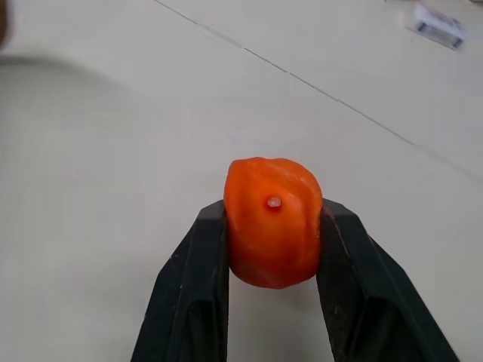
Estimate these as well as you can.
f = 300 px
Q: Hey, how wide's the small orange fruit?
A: Around 2.4cm
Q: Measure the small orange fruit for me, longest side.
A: Around 3.6cm
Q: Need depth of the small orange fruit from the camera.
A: Around 8.0cm
